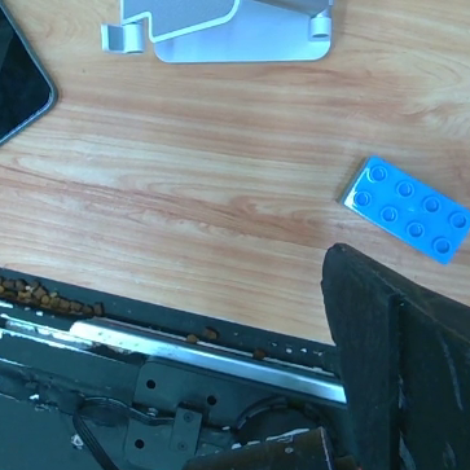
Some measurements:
Q: The length of the blue brick is what?
A: About 6.4 centimetres, I think.
Q: How much is the distance from the blue brick near (387,197) to the phone stand near (235,8)?
A: Close to 13.4 centimetres.
Q: Looking at the blue brick, how wide is it?
A: 3.1 centimetres wide.
